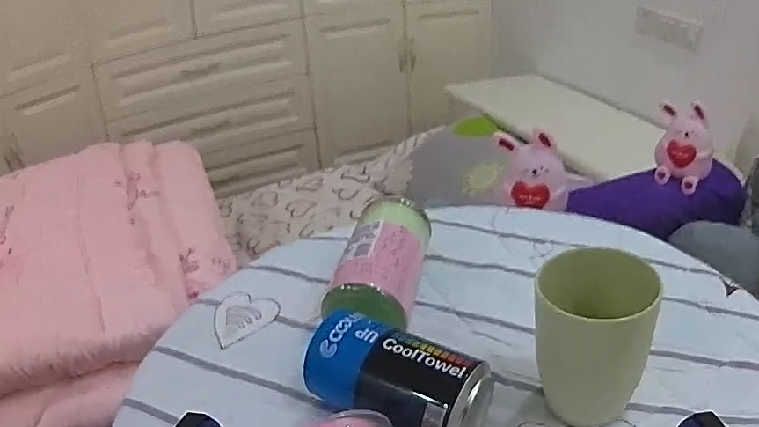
Suppose the pale green cup gets bumped rightward in the photo. Does that move it toward the centre?
1: yes
2: no
Answer: 2: no
Would someone who claims the pale green cup lies left of the image centre be mistaken?
1: yes
2: no
Answer: 1: yes
